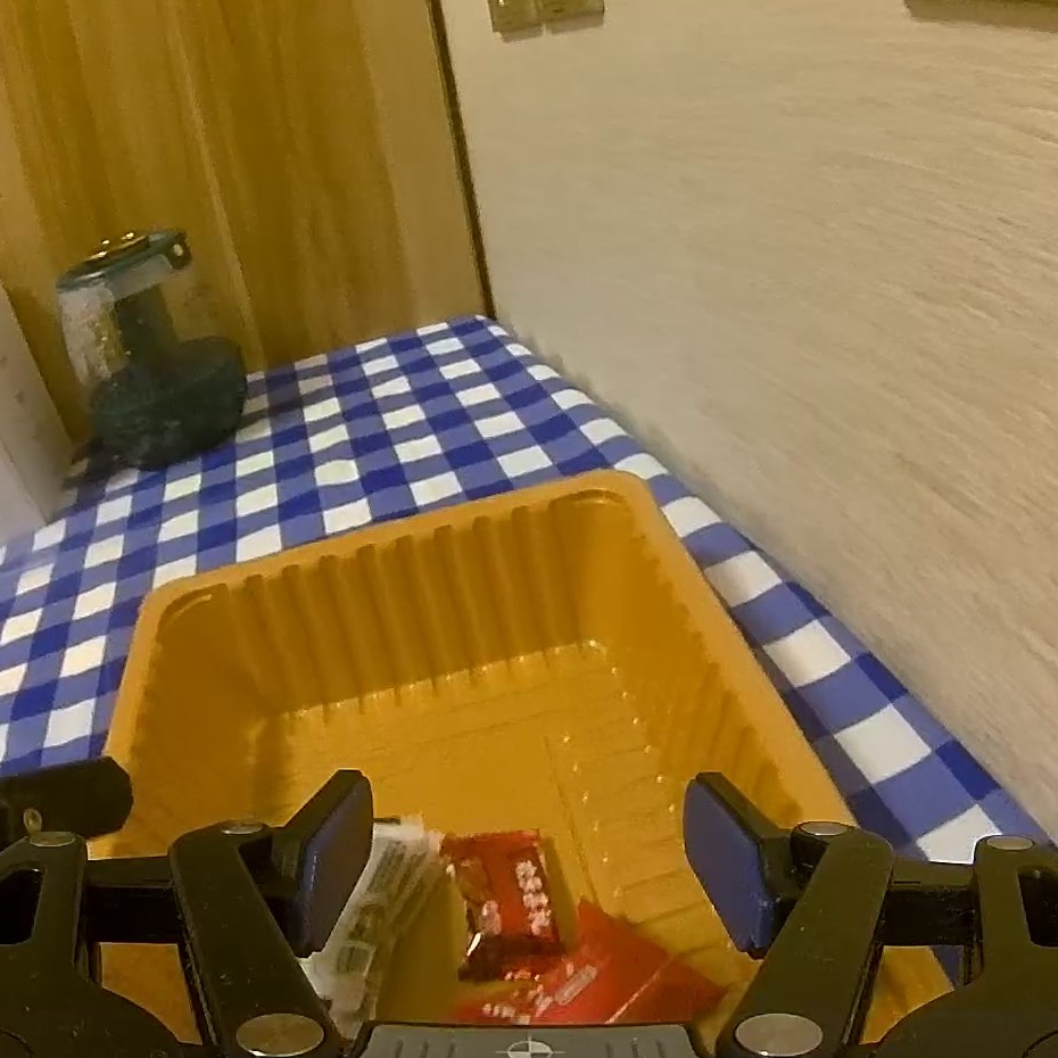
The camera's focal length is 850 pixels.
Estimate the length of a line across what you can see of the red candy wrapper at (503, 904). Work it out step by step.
Actual size ≈ 2.7 cm
Opposite edges: (465, 910), (551, 898)
Size in pixels = √((551 - 465)² + (910 - 898)²) = 87 px
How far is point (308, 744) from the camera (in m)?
0.341
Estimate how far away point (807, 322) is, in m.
0.303
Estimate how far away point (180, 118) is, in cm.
55.6
